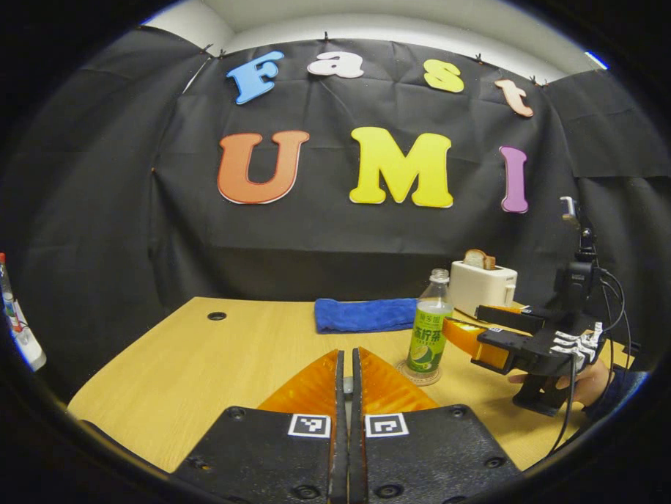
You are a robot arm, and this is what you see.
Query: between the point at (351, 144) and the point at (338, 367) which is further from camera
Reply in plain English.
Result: Probably the point at (351, 144).
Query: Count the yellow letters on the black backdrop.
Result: Two yellow letters.
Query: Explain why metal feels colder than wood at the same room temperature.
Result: Metal conducts heat away from your skin faster than wood does.
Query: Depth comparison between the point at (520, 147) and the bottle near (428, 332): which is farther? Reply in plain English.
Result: The more distant is the point at (520, 147).
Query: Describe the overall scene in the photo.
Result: A light wooden table stands in front of black fabric, with colorful letters fixed to the fabric. On the table are a folded blue cloth, a drink with a green label and a white toaster. A gripper with orange fingers is in the foreground, and a person's hand holds a similar device on the right.
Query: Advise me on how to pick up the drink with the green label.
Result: Grip it gently but firmly around the middle and keep it upright as you lift.
